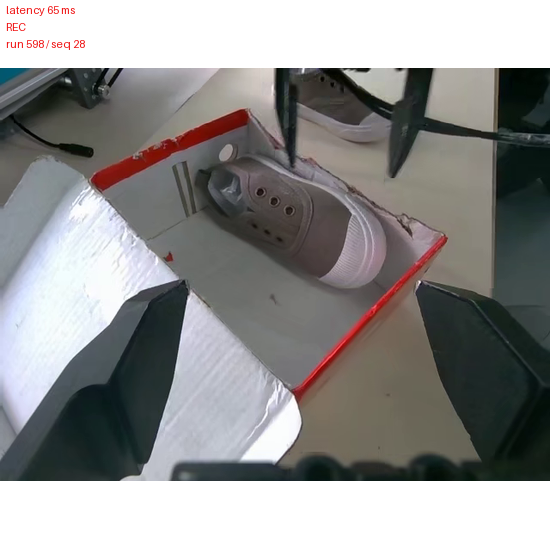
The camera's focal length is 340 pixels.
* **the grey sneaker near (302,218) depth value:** 0.245 m
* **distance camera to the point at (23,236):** 0.213 m
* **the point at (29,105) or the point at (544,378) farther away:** the point at (29,105)
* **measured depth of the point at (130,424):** 0.067 m
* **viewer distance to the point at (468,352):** 0.078 m
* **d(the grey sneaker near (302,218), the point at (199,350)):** 0.124 m
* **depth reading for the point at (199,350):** 0.168 m
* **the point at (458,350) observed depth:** 0.082 m
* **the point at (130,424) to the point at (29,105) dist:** 0.493 m
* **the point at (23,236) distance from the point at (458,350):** 0.247 m
